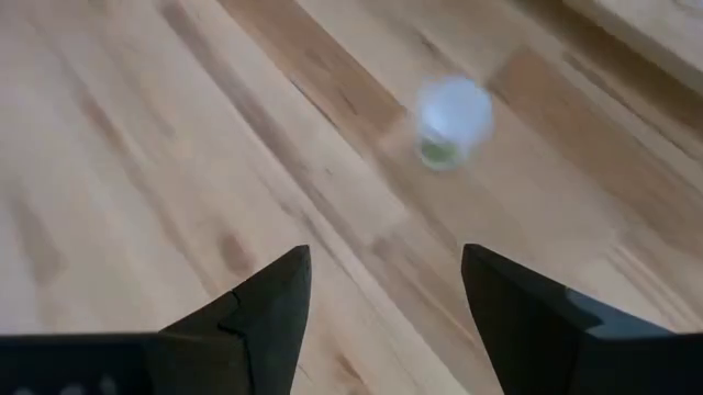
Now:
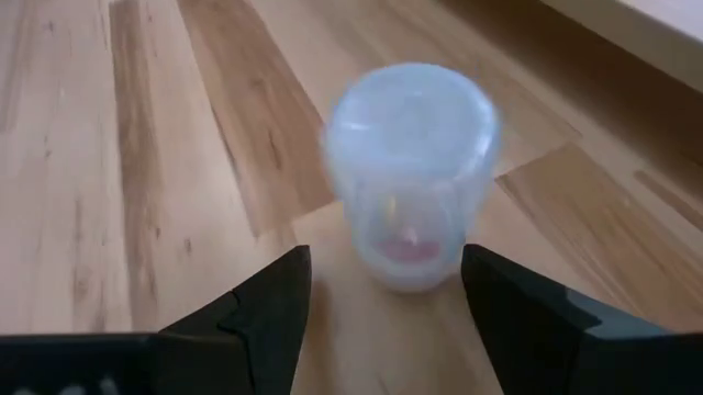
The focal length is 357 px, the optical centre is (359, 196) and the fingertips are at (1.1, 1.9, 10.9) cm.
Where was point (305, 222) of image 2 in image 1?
[386, 142]
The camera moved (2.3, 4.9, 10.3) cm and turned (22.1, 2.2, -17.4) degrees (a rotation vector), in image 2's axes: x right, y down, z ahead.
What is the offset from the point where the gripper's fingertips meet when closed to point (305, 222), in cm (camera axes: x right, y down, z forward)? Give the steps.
In image 1: (386, 142)
Lens distortion: small
Corrected for the turn = (386, 142) rotated by (-22.1, -2.2, 17.4) degrees = (367, 288)
Disparity in y = 288 - 222 = 66 px
Pixels from centre = 288 - 196 = 92 px
Depth = (focal length × move down - pixels from centre × move ahead) / disparity = (357 × 4.9 - 92 × 10.3) / 66 = (1749.3 - 947.6) / 66 = 801.7 / 66 = 12.1 cm
Right of the camera = (x - centre x) × depth / focal length = (305 - 359) × 12.1 / 357 = -1.8 cm
Down from the camera = (y - centre y) × depth / focal length = (222 - 196) × 12.1 / 357 = 0.9 cm
From the fingertips = (right, down, depth) - fingertips = (-1.8, 0.9, 12.1) - (1.1, 1.9, 10.9) = (-2.9, -1.0, 1.2) cm
Between the fingers? no
